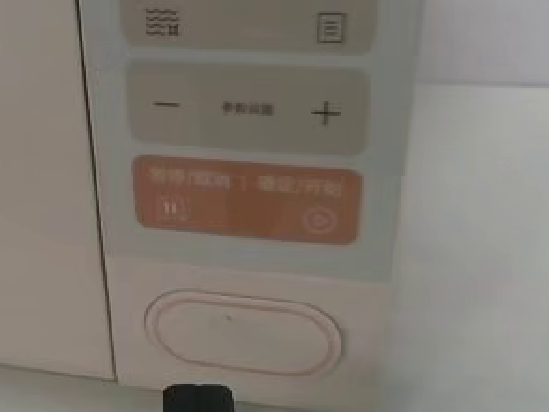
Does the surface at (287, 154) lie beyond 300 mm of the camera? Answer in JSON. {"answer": false}
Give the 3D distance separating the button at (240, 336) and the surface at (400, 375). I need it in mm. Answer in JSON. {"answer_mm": 77}
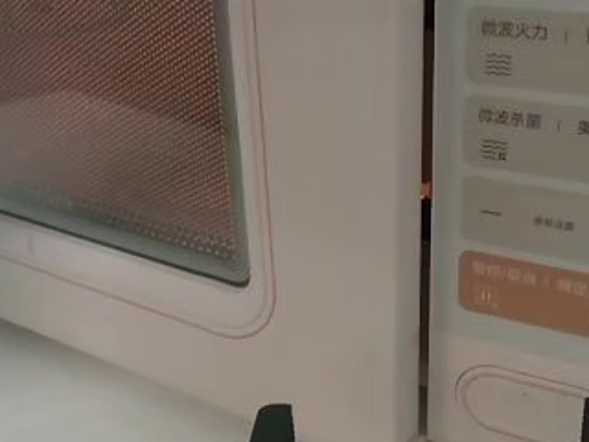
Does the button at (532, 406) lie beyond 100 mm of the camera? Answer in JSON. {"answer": true}
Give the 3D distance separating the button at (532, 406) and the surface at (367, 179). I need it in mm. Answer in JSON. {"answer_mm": 100}
